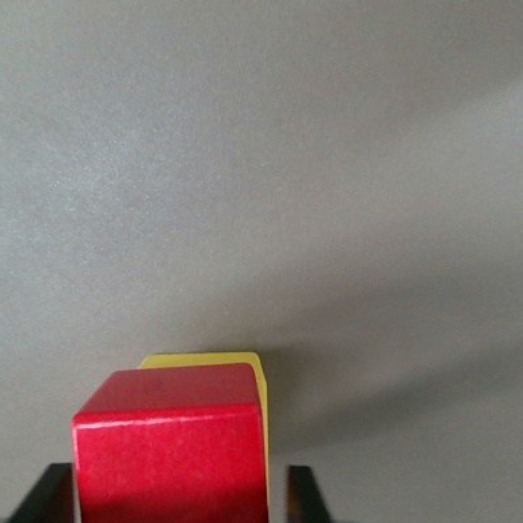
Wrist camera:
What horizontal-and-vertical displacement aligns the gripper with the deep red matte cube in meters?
0.001 meters left / 0.028 meters up
